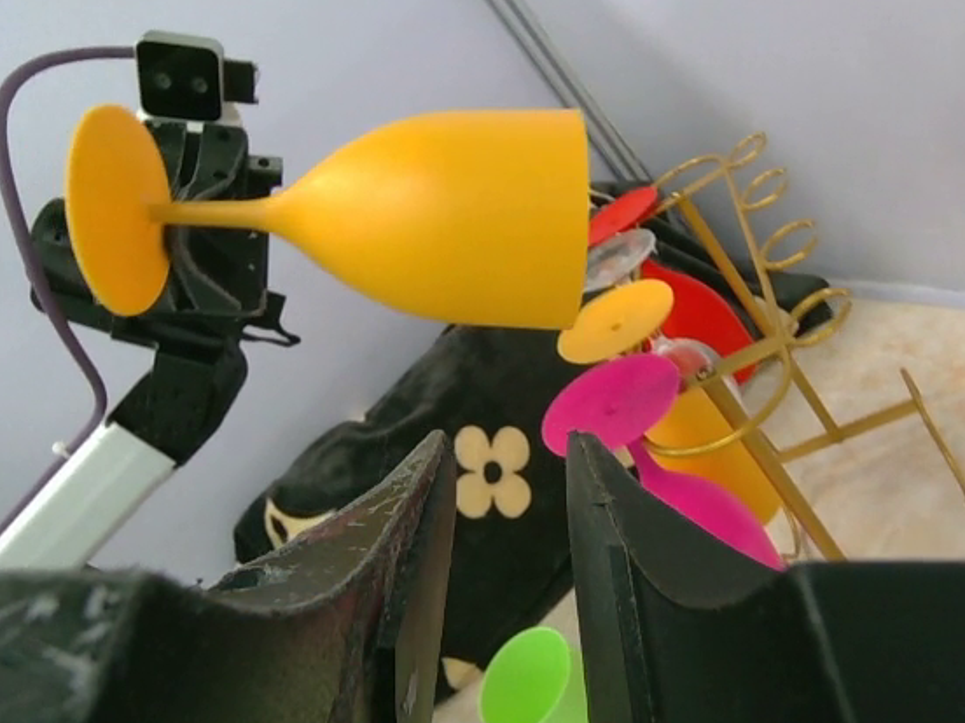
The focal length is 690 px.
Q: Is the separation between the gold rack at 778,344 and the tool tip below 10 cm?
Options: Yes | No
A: No
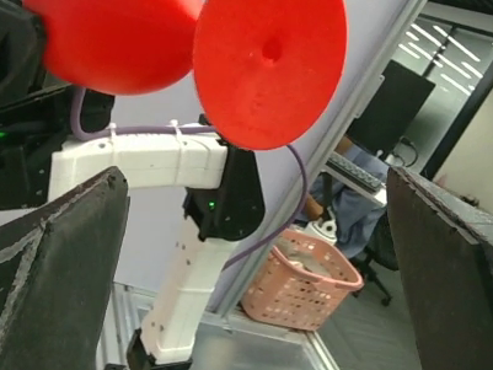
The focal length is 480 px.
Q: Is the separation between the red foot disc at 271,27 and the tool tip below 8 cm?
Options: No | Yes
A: Yes
